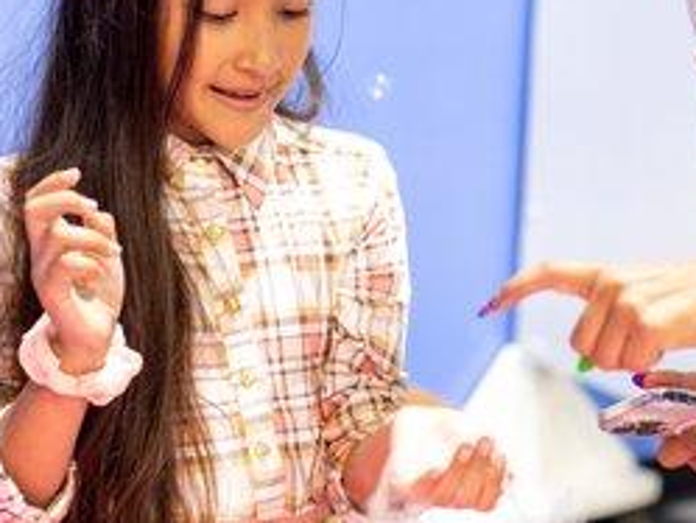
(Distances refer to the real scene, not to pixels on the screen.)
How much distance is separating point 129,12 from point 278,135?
230mm

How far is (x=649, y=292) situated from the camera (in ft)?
3.66

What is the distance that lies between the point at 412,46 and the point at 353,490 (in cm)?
201

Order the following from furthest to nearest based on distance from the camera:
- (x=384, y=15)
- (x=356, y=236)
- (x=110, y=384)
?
(x=384, y=15) > (x=356, y=236) > (x=110, y=384)

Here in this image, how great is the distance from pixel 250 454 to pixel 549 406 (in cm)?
224

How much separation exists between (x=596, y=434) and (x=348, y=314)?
7.17 ft

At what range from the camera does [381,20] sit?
332cm

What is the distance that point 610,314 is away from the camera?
3.69 ft

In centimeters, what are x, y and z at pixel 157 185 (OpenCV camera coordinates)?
(-16, -7, 145)

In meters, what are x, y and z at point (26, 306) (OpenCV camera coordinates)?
(-0.27, 0.04, 1.40)

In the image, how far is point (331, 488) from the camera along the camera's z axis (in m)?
1.52

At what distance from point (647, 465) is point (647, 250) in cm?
51

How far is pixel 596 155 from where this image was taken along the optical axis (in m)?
3.57

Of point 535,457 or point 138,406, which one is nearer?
point 138,406

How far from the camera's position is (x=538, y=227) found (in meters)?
3.66

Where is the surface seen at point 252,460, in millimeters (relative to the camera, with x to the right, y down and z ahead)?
(-82, 172, 1472)

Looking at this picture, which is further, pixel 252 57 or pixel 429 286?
pixel 429 286

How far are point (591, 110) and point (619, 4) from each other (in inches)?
9.4

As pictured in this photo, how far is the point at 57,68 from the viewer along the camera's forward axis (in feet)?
4.90

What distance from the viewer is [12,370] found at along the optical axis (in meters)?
1.41

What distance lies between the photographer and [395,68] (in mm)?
3373

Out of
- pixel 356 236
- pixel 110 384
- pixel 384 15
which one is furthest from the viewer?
pixel 384 15

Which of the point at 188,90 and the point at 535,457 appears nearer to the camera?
the point at 188,90
